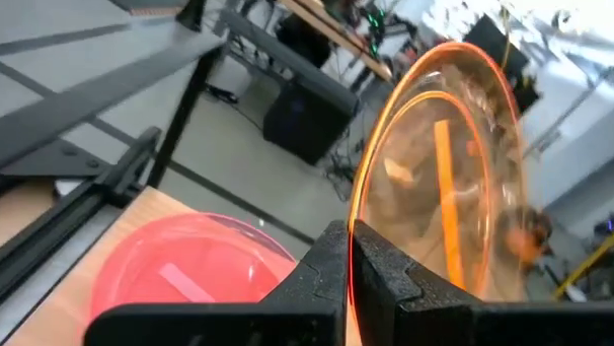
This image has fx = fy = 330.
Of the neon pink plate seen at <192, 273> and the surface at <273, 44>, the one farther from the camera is the surface at <273, 44>.
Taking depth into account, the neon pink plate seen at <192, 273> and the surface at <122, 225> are 0.06 metres apart.
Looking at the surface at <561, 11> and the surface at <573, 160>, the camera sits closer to the surface at <561, 11>.
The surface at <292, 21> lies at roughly 2.70 metres from the camera.
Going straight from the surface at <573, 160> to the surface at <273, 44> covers 4.06 metres.
